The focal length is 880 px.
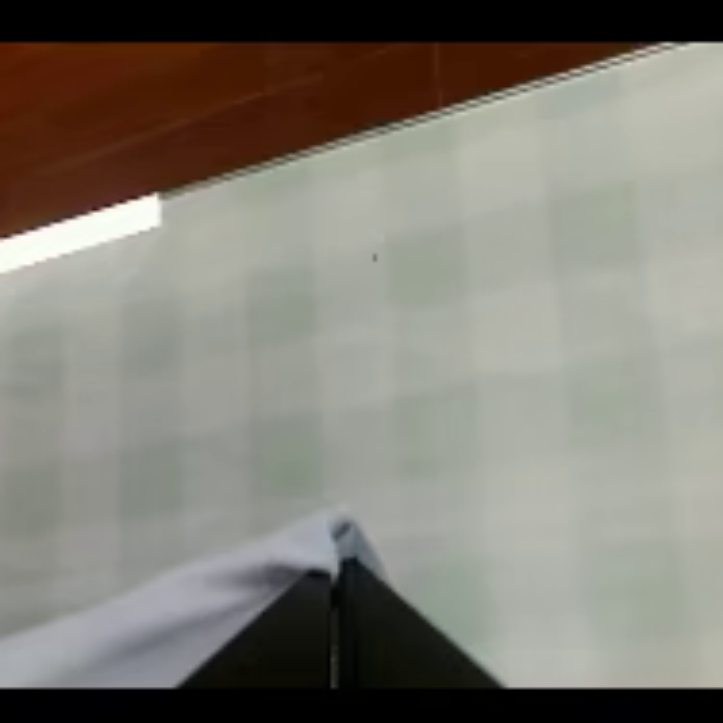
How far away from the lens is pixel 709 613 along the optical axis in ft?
1.16

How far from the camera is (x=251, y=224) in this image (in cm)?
49.2

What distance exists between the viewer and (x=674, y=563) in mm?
364

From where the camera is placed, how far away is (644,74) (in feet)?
1.42

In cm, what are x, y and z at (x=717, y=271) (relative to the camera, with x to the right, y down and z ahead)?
(15.4, -3.9, 39.3)

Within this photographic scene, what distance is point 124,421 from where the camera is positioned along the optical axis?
48.2 centimetres

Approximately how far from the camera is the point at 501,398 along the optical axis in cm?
41.1

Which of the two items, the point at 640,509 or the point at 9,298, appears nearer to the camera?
the point at 640,509

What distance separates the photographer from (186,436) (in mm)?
465

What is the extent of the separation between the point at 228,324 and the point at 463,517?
168mm

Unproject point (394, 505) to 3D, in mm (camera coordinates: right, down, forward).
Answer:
(15, 68, 413)

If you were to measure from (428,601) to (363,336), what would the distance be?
135 millimetres

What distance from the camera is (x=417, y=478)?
1.357 ft

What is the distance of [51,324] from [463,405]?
0.26m

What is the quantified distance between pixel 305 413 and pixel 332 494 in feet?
0.15

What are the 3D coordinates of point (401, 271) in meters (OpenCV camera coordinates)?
(0.020, -0.046, 0.450)

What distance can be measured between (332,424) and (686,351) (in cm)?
16.6

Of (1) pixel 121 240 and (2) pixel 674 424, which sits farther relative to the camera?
(1) pixel 121 240

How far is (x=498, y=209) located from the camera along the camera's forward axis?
44.0 centimetres

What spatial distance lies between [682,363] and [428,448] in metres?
0.12

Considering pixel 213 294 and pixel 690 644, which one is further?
pixel 213 294
